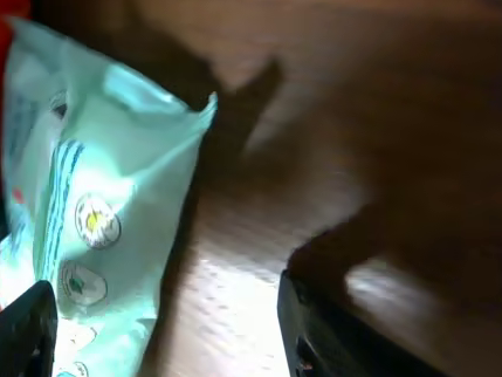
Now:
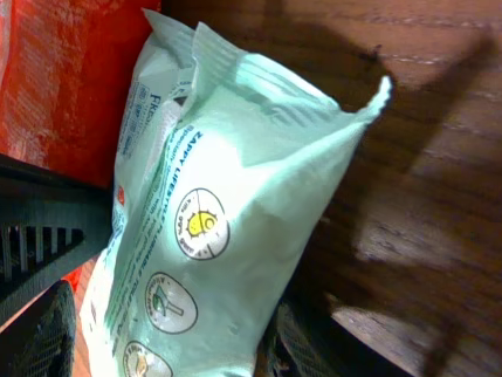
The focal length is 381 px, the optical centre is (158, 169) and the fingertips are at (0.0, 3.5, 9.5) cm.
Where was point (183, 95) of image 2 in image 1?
[60, 104]
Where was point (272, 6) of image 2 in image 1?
[128, 13]
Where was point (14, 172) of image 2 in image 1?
out of view
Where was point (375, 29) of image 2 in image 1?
[206, 39]
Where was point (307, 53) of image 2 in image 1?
[158, 55]
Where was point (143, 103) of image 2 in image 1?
[23, 110]
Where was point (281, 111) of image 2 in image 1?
[143, 118]
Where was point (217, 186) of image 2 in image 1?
[102, 190]
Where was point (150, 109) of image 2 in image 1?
[30, 115]
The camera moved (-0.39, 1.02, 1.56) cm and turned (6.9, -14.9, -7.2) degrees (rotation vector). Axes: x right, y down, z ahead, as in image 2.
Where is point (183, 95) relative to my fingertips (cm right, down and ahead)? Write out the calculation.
Match in image 1: (60, 104)
Lens distortion: small
Without the rotation = (60, 104) rotated by (-6.9, 14.9, 7.2) degrees = (167, 147)
Parallax in y = 147 − 95 = 52 px
Pixels from centre = 147 − 169 = -22 px
Depth = (focal length × move down − pixels from centre × move ahead) / parallax = (381 × 1.02 − (-22) × 1.56) / 52 = (388.62 − (-34.32)) / 52 = 422.94 / 52 = 8.1 cm
Right of the camera = (x − centre x) × depth / focal length = (183 − 158) × 8.1 / 381 = 0.5 cm
Down from the camera = (y − centre y) × depth / focal length = (95 − 169) × 8.1 / 381 = -1.6 cm
From the fingertips = (right, down, depth) − fingertips = (0.5, -1.6, 8.1) − (0.0, 3.5, 9.5) = (0.5, -5.1, -1.4) cm
If I closed now, would that point be between the fingertips? no
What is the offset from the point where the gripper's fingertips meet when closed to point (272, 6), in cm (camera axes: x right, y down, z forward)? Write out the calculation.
Match in image 1: (128, 13)
Lens distortion: small
Without the rotation = (128, 13) rotated by (-6.9, 14.9, 7.2) degrees = (244, 66)
Parallax in y = 66 − 6 = 60 px
Pixels from centre = 66 − 169 = -103 px
Depth = (focal length × move down − pixels from centre × move ahead) / parallax = (381 × 1.02 − (-103) × 1.56) / 60 = (388.62 − (-160.68)) / 60 = 549.3 / 60 = 9.2 cm
Right of the camera = (x − centre x) × depth / focal length = (272 − 158) × 9.2 / 381 = 2.8 cm
Down from the camera = (y − centre y) × depth / focal length = (6 − 169) × 9.2 / 381 = -3.9 cm
From the fingertips = (right, down, depth) − fingertips = (2.8, -3.9, 9.2) − (0.0, 3.5, 9.5) = (2.8, -7.4, -0.3) cm
If I closed now, would that point be between the fingertips? no
